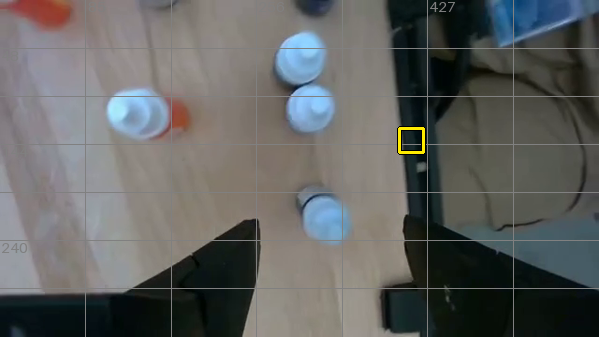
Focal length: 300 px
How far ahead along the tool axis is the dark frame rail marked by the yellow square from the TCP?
2.2 in
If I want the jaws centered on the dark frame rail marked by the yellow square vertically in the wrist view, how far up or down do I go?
Up 0.7 in
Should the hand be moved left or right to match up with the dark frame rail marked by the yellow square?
Right
